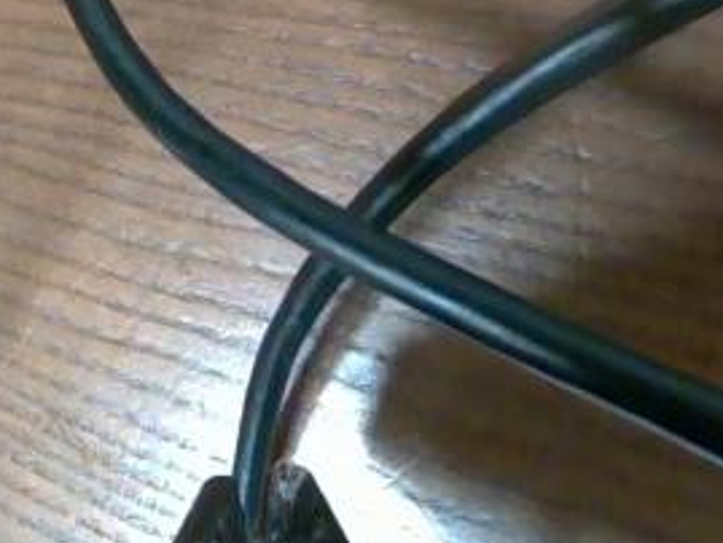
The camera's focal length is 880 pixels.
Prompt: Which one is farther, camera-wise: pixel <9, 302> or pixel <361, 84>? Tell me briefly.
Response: Pixel <9, 302>, I'd say.

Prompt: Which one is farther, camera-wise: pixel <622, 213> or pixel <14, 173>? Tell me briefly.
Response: Pixel <14, 173>, I'd say.

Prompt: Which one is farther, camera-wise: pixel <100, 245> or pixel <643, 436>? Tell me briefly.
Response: Pixel <100, 245>, I'd say.

